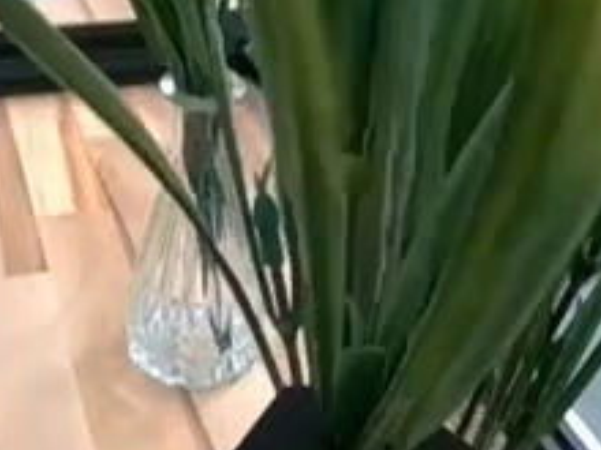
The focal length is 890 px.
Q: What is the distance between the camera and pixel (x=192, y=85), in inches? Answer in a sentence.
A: It's roughly 14.0 inches from the lens.
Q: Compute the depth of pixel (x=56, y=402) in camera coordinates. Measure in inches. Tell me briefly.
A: Around 16.0 inches.
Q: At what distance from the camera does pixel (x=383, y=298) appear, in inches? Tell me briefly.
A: Estimated at 3.7 inches.
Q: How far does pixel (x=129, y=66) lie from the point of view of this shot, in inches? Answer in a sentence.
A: I'd estimate 26.8 inches.
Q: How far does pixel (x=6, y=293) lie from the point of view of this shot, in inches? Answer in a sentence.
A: The camera is 18.5 inches from pixel (x=6, y=293).
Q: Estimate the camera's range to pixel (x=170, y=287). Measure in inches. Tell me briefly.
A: About 16.0 inches from the camera.
